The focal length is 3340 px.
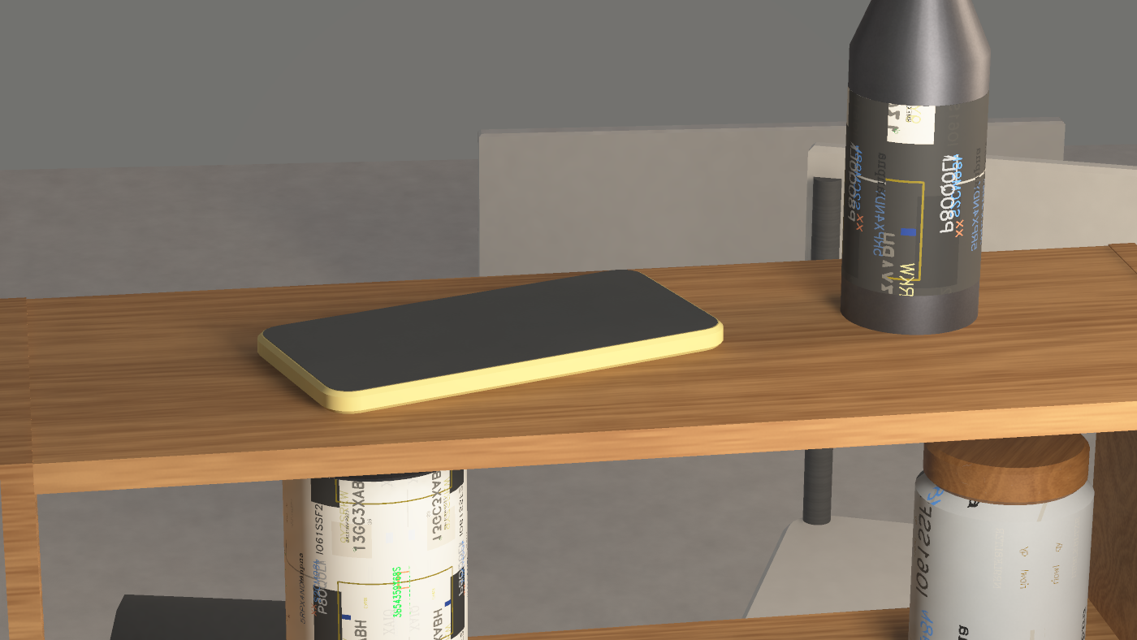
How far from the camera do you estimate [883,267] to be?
120.6 cm

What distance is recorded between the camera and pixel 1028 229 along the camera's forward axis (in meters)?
3.21

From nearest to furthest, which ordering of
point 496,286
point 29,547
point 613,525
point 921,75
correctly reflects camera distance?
point 29,547
point 921,75
point 496,286
point 613,525

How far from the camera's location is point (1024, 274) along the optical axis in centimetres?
127.6

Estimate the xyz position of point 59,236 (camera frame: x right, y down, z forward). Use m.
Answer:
(-0.859, -0.140, 5.644)

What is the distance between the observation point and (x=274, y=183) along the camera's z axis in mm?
5932

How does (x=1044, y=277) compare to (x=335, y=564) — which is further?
(x=1044, y=277)

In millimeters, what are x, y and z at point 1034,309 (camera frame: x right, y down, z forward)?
(172, -4, 1238)

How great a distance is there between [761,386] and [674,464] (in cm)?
354.8

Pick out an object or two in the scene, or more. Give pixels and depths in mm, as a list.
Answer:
- phone (486, 340): 1180 mm

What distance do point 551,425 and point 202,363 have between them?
0.14 meters

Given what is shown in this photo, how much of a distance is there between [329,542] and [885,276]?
8.73 inches

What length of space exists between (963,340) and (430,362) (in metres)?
0.20

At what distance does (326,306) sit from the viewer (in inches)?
48.72

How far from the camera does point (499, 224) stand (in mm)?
4911

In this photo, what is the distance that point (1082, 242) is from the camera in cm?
319.7

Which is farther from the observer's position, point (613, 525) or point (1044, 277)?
point (613, 525)

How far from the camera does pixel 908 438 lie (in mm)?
1141
